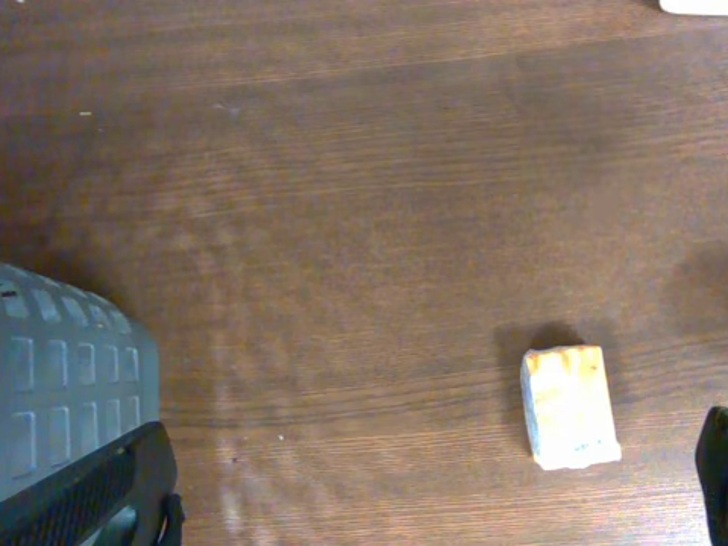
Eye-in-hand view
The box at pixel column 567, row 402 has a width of 6 centimeters.
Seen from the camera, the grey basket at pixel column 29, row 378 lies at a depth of 23 centimeters.
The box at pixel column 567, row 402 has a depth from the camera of 32 centimeters.
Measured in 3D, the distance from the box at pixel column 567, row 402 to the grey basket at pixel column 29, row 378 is 29 centimeters.
